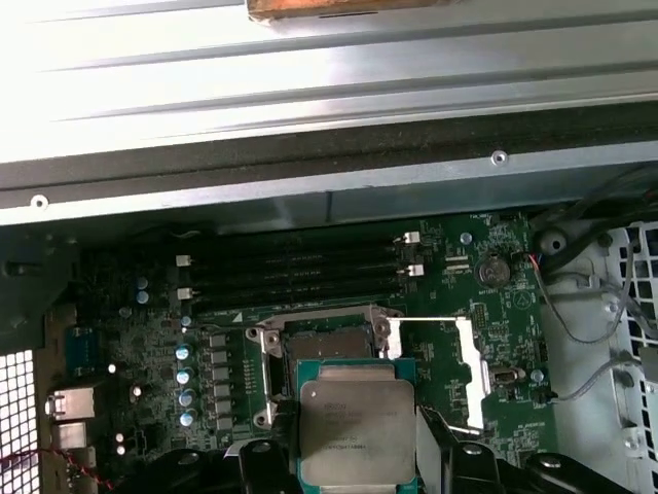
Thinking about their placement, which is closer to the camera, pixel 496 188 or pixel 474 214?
pixel 496 188

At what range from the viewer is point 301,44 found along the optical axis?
29.9 centimetres

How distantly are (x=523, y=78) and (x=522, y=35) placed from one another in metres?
0.033

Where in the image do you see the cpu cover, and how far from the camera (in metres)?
(470, 360), 0.214 metres

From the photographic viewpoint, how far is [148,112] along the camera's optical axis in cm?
29.5

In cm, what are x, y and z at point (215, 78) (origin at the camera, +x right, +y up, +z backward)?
(-8.2, 12.8, -29.7)

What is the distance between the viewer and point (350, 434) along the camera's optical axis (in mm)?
151

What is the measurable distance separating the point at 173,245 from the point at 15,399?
4.61 inches

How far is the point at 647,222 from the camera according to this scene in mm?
254

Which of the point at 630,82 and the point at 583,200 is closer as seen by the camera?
the point at 583,200

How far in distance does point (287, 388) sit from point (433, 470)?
150 mm

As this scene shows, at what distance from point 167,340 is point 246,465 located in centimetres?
18.1

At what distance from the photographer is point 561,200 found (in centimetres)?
25.7

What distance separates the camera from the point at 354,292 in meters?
0.265

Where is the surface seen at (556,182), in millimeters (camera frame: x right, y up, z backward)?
(115, 35, -203)

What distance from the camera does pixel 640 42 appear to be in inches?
11.77

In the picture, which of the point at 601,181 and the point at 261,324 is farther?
the point at 261,324

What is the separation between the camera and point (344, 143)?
120 millimetres
